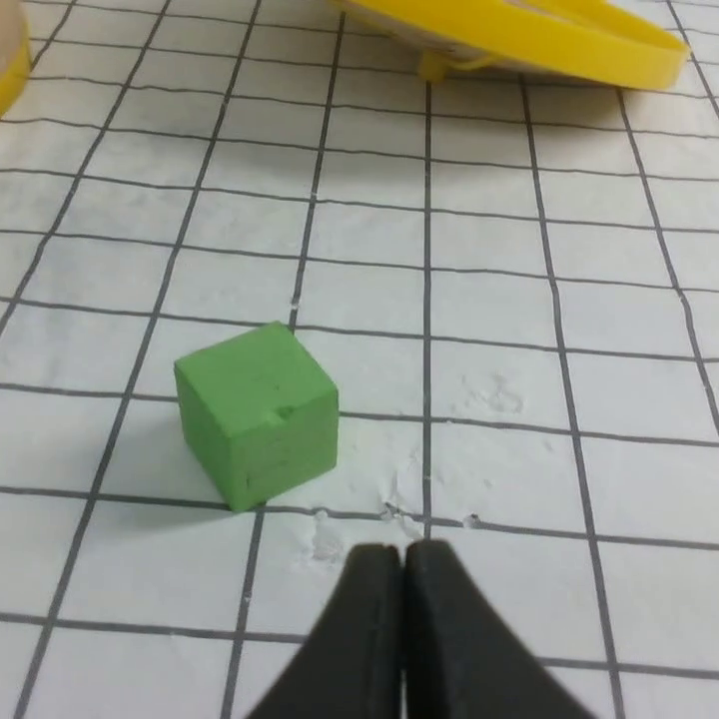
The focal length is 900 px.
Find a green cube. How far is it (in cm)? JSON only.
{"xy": [252, 382], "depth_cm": 24.6}
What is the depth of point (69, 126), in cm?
40.2
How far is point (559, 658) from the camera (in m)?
0.231
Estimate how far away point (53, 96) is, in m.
0.419
